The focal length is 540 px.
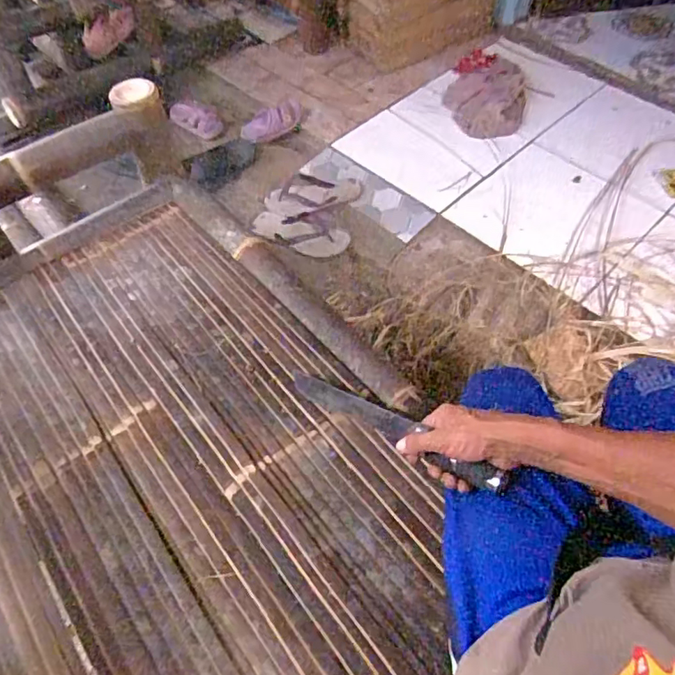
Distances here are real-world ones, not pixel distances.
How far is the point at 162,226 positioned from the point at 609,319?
0.918 meters

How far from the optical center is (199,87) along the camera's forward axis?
166.3 centimetres

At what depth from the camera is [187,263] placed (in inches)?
36.60

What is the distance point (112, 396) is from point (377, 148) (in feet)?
3.414

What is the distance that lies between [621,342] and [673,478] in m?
0.709

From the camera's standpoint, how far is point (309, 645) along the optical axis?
23.38 inches

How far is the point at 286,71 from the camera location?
177.1 centimetres

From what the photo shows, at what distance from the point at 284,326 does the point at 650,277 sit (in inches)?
34.04

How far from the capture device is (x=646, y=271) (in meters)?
1.219

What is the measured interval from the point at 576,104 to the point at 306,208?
2.789ft

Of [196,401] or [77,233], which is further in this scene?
[77,233]

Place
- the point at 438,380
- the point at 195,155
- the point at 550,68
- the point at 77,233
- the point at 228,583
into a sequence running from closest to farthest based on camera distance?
the point at 228,583, the point at 77,233, the point at 438,380, the point at 195,155, the point at 550,68

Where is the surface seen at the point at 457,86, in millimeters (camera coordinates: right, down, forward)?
(359, -748, 1619)

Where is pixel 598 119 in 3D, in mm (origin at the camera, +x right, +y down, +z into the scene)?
(721, -602, 1499)

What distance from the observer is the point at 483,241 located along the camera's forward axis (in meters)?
1.318

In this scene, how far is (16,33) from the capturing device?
1375 mm

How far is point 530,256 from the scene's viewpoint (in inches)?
49.51

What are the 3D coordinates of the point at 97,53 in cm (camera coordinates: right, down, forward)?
(-71.0, -84.2, 161.0)

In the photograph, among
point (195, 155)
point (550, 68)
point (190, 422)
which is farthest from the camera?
point (550, 68)

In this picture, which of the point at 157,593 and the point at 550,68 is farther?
the point at 550,68

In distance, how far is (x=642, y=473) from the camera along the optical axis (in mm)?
471

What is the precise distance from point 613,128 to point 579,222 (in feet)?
1.238

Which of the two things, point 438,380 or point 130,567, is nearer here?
point 130,567
